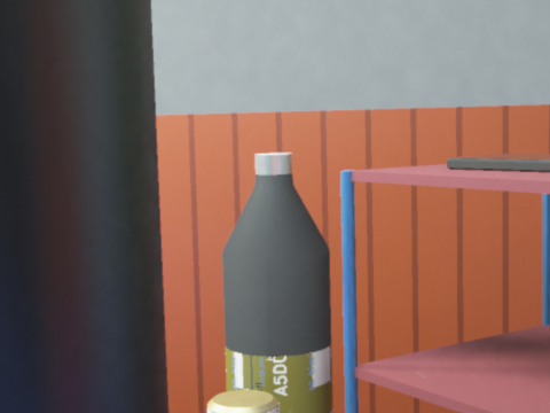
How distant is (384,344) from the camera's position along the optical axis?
110.8 centimetres

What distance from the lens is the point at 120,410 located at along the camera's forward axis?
33.5cm

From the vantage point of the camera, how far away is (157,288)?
0.35m

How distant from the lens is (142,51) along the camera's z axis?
0.34 m

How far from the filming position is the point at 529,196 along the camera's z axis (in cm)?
107.4

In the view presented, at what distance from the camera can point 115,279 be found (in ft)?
1.09

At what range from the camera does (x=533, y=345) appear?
0.75 meters
